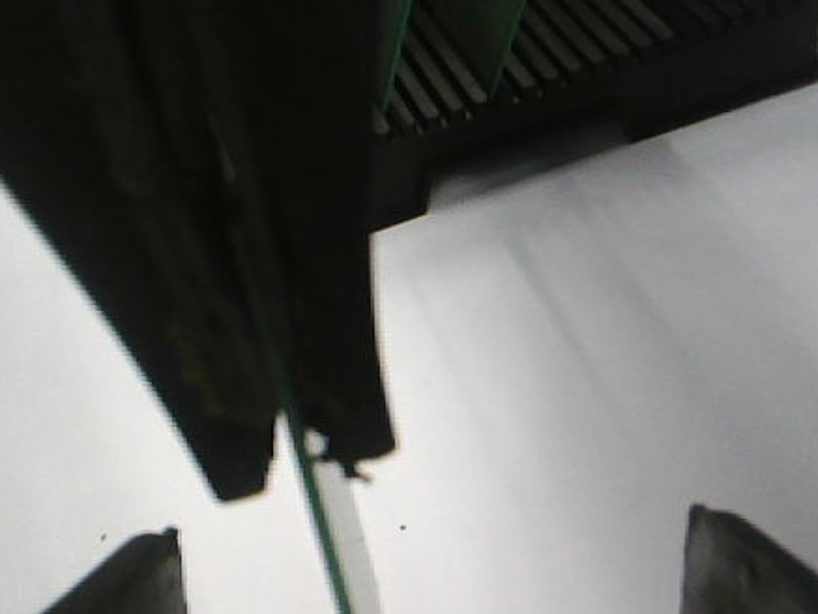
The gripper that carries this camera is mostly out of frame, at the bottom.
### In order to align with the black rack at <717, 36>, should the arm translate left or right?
Easy: right.

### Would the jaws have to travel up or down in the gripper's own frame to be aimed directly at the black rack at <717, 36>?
The gripper should go up.

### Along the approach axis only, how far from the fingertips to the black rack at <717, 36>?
0.265 m forward.

